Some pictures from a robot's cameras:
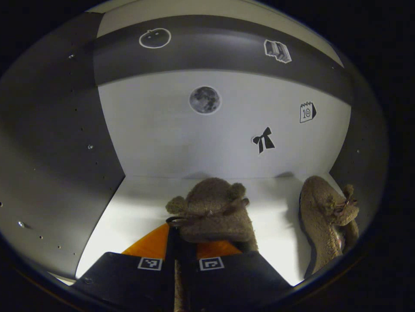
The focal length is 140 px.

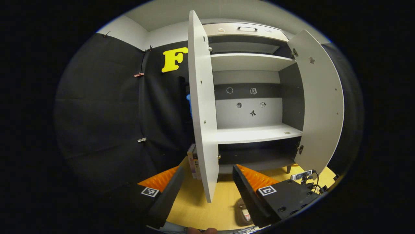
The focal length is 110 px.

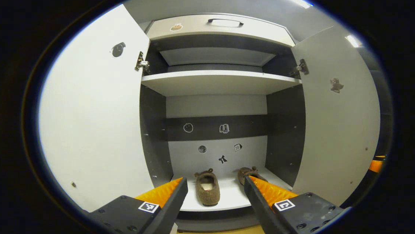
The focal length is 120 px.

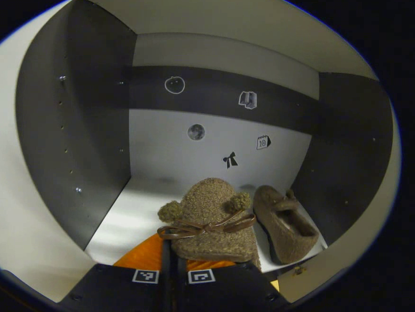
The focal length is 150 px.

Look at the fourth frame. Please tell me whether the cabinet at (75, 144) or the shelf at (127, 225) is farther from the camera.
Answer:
the shelf
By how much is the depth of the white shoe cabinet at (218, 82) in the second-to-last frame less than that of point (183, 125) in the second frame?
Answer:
0.649 m
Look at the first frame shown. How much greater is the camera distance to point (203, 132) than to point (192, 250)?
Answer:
0.116 m
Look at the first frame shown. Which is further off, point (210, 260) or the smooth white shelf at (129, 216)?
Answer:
the smooth white shelf at (129, 216)
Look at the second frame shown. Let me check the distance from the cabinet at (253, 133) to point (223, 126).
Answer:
0.256 m
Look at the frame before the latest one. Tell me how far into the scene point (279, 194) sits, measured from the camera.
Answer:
0.073 m
